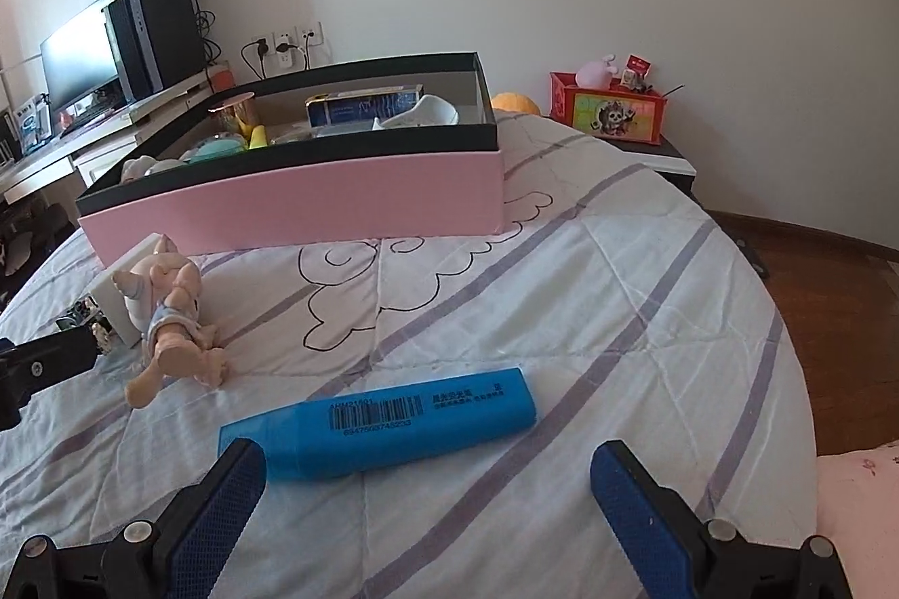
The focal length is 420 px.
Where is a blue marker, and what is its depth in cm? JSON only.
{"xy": [379, 425], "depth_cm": 12.4}
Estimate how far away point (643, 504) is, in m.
0.08
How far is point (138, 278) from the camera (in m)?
0.15
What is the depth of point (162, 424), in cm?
14.5
